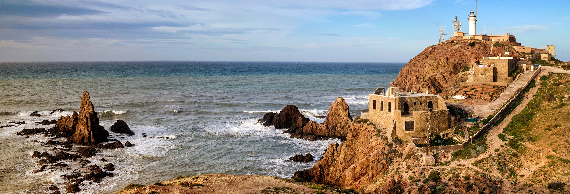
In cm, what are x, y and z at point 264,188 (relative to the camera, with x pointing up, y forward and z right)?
(-604, 2402, -137)

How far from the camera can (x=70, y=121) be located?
44.7 m

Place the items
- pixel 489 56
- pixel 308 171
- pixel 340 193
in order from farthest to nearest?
pixel 489 56, pixel 308 171, pixel 340 193

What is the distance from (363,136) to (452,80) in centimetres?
2864

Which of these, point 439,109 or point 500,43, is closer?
point 439,109

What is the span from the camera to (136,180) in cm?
3084

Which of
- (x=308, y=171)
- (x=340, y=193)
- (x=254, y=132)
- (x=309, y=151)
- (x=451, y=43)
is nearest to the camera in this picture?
(x=340, y=193)

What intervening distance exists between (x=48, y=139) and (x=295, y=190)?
32588 millimetres

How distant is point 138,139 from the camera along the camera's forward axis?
43.5 m

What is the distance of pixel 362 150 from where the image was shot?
99.5ft

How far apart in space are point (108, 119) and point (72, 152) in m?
18.8

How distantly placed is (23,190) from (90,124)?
1388 cm

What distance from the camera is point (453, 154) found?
1029 inches

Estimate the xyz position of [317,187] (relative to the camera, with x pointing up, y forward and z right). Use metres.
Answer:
(-6.44, 25.92, 2.31)

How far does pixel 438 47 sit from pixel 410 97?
51.8m

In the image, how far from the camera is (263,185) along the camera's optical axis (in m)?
25.0

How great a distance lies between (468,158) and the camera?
2533 cm

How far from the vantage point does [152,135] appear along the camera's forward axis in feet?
148

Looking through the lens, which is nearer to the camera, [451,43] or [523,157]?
[523,157]

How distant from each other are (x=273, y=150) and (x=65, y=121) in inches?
1051

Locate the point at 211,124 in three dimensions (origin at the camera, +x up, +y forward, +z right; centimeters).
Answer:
(-391, 5194, -1048)

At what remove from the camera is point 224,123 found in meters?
52.1

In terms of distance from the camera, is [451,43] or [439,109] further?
[451,43]
